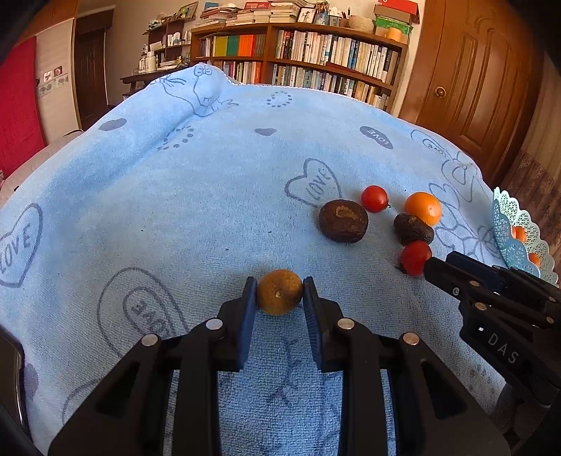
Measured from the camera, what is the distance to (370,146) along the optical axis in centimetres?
29.9

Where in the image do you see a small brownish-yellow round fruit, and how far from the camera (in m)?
[279,292], 0.108 m

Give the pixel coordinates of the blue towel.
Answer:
(175, 210)

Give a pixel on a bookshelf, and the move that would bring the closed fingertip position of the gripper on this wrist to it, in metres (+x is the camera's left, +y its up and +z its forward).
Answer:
(302, 60), offset (-0.146, 1.063, 0.873)

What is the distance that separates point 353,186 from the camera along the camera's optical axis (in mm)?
219

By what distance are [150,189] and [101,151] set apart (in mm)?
72

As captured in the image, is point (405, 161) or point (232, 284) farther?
point (405, 161)

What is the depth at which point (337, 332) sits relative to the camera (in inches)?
2.84

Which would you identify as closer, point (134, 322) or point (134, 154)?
point (134, 322)

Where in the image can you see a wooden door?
[473, 81]

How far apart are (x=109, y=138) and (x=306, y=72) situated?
1.280 meters

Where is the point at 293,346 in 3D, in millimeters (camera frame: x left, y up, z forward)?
(-9, -66, 109)

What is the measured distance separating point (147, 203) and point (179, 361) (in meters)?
0.146

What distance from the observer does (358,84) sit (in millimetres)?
926

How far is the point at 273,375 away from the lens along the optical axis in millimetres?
96

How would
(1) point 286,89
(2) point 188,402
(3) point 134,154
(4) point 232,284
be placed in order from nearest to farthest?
(2) point 188,402 < (4) point 232,284 < (3) point 134,154 < (1) point 286,89

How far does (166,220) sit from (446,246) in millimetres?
274

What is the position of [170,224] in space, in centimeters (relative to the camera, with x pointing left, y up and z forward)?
(8.4, 0.4, 15.3)

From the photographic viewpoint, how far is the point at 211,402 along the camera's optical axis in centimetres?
4.2

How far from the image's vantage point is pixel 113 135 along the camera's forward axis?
0.160 meters

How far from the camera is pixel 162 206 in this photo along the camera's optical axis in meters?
0.164
